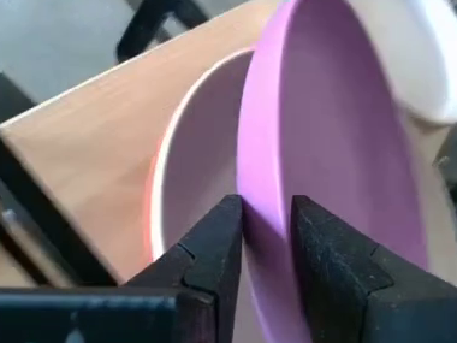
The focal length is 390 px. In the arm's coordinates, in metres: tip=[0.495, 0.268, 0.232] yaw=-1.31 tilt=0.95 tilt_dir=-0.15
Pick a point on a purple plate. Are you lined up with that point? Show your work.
Purple plate: pixel (322, 149)
Going straight down, the gripper lands at: (163, 266)
Gap right in the image ≈ 0.050 m
Gap up in the image ≈ 0.047 m
Image right, in the arm's axes = (cos(yaw), sin(yaw)) = (cos(-1.31), sin(-1.31)) = (0.258, -0.966)
Image up, in the arm's axes = (-sin(yaw), cos(yaw)) = (0.966, 0.258)
Move = gap right × image right + gap up × image up = 0.050 × (0.258, -0.966) + 0.047 × (0.966, 0.258) = (0.058, -0.036) m
New position = tip + move = (0.495, 0.268) + (0.058, -0.036) = (0.553, 0.232) m
Distance to move = √(0.058² + (-0.036)²) = 0.068 m
Lined up (within 0.02 m)? 0.068 ≥ 0.02, so no
